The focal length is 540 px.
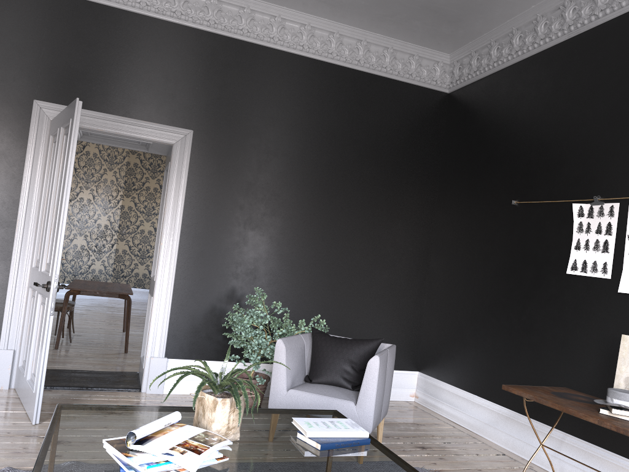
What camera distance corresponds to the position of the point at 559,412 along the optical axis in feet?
13.8

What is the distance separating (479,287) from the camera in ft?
17.5

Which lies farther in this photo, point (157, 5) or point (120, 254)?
point (120, 254)

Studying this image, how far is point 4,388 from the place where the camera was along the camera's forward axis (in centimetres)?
469

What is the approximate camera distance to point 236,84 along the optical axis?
5.43m

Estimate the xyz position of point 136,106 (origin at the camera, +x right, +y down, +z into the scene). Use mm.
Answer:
(-1665, -1318, 5098)

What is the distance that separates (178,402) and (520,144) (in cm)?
392

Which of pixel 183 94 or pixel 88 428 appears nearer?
pixel 88 428

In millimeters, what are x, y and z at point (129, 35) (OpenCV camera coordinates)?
(-1721, -1966, 5078)

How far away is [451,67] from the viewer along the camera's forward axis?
619 cm

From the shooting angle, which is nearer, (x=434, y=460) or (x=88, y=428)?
(x=88, y=428)

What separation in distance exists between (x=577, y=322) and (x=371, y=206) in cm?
247

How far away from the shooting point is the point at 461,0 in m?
4.93

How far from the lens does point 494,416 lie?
487 cm

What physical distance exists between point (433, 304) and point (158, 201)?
966 centimetres

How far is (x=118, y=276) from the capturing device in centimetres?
1357

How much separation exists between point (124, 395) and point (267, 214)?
2.17m

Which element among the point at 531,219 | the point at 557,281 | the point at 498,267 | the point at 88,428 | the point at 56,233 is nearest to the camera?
the point at 88,428

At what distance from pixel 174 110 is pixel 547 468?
14.7ft

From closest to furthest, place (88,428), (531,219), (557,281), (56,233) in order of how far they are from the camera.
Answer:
(88,428)
(56,233)
(557,281)
(531,219)

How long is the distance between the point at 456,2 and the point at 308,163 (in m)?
2.05

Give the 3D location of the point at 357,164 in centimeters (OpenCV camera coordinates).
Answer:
(46, -89, 588)

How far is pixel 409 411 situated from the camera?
5.60 m
